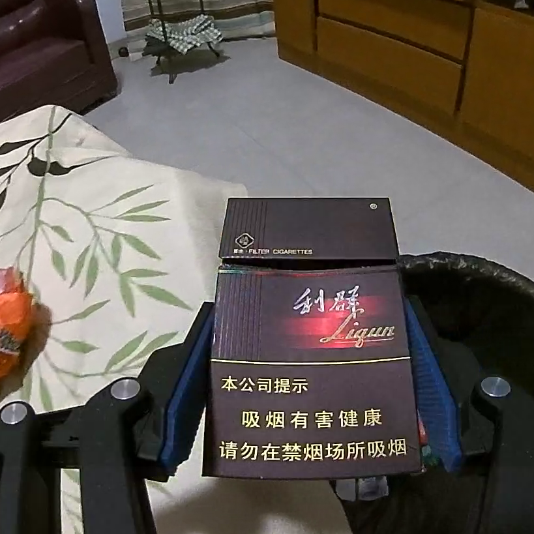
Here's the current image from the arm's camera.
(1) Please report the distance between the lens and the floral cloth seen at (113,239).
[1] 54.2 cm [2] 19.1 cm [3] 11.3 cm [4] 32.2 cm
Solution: 2
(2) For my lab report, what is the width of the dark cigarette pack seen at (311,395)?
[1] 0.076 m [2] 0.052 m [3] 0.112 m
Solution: 2
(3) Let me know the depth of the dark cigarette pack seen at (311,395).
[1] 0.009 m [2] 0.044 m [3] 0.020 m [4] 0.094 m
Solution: 4
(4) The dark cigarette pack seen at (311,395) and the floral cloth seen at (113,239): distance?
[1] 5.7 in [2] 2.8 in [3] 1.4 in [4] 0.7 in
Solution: 1
